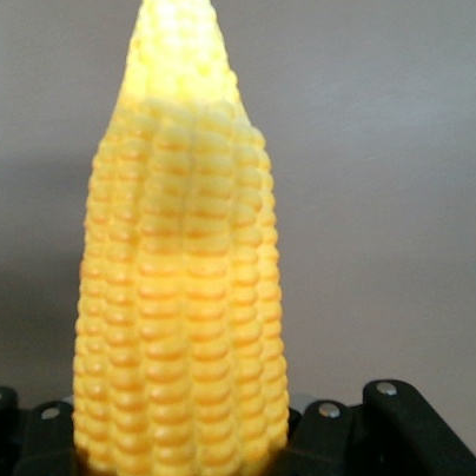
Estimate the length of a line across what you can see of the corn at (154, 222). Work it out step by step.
Real span ≈ 4.1 cm
Opposite edges: (85, 222), (273, 222)
Span in pixels = 273 - 85 = 188 px
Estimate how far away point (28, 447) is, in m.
0.10
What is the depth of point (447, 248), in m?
0.36
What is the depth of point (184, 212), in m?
0.09
